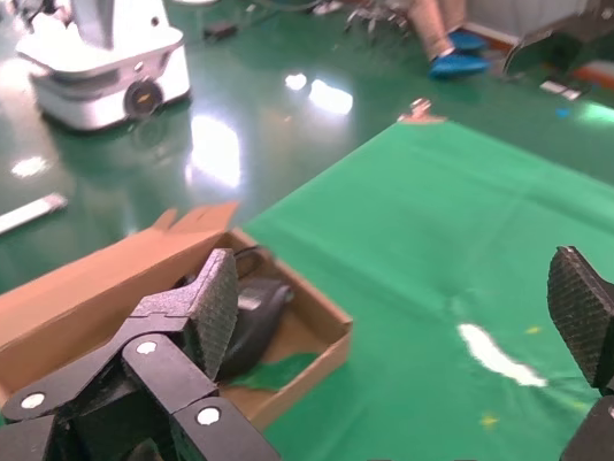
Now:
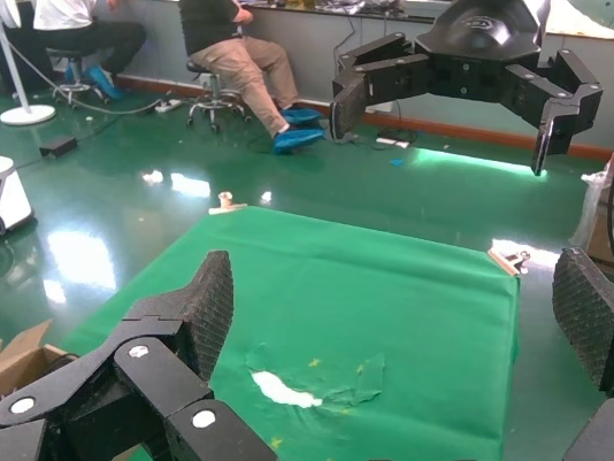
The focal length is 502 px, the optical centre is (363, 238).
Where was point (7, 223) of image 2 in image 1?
[166, 97]
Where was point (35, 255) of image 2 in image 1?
[183, 133]
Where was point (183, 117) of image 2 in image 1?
[340, 23]
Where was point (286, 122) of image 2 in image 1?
[451, 46]
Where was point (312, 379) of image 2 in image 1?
[532, 351]
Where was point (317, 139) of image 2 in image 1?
[480, 71]
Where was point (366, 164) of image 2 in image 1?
[525, 108]
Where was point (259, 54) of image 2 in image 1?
out of view
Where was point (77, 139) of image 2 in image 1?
[237, 27]
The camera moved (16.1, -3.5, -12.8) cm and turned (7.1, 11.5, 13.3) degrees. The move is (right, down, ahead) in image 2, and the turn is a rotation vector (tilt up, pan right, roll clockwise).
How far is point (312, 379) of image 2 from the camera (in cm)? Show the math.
Same point in image 1: (532, 351)
Lens distortion: small
Without the rotation = (532, 351) rotated by (-7.1, -11.5, -13.3) degrees = (457, 380)
Shift in x = 457 - 312 = 145 px
Pixels from centre = 457 - 363 = 94 px
Depth = (focal length · move right - pixels from centre · move ahead) / shift = (502 · 16.1 - 94 · (-12.8)) / 145 = (8082.2 - (-1203.2)) / 145 = 9285.4 / 145 = 64.0 cm
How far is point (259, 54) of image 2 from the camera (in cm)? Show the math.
Same point in image 1: out of view, so can't triangulate
Depth ≈ 329.3 cm
